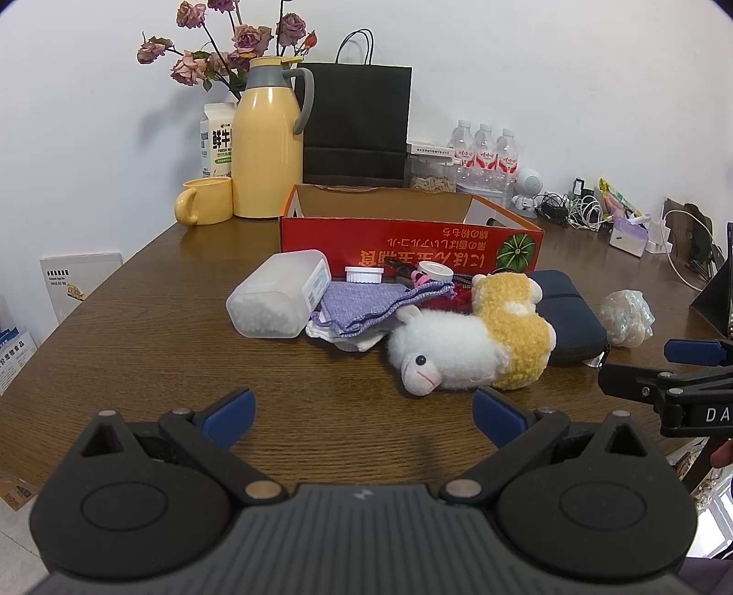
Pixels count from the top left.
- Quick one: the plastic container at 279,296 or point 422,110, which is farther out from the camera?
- Point 422,110 is deeper.
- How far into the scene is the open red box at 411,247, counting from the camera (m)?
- I'd estimate 0.380 m.
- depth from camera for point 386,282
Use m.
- Looks like 0.375 m.
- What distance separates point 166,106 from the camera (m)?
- 0.672 m.
